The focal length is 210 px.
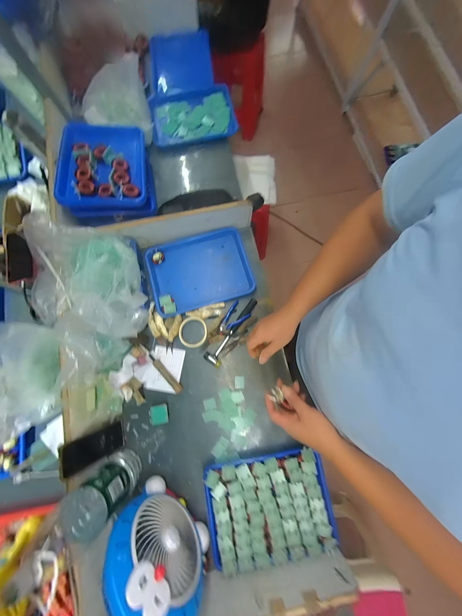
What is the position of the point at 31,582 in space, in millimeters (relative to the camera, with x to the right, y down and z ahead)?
(-298, 409, 314)

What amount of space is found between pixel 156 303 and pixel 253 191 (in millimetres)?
798

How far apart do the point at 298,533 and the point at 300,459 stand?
0.170 m

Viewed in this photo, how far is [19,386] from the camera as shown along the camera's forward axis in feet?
1.757

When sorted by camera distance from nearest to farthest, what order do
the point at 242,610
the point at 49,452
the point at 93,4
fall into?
the point at 242,610, the point at 49,452, the point at 93,4

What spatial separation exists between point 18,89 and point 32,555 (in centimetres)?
143.2

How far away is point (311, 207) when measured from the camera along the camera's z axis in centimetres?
165.9

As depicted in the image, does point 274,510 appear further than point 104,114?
No

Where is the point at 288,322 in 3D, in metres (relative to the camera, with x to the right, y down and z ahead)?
(0.122, 0.030, 0.446)

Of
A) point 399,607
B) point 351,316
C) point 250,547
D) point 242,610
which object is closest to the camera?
point 351,316

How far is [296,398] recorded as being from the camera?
1.417 ft

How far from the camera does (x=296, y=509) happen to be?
22.07 inches

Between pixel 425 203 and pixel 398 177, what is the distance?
0.235 ft

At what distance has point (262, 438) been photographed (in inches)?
25.23

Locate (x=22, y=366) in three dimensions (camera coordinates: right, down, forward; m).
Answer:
(-0.543, 0.153, 0.549)

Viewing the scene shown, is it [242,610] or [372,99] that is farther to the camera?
[372,99]

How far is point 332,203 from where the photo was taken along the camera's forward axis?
1.665 meters

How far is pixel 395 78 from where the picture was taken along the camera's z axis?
1620mm

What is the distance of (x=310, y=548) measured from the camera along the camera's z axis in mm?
557

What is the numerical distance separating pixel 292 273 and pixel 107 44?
1720 millimetres

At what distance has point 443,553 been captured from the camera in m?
0.279

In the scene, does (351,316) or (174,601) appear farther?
(174,601)

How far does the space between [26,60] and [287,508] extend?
153.1 cm
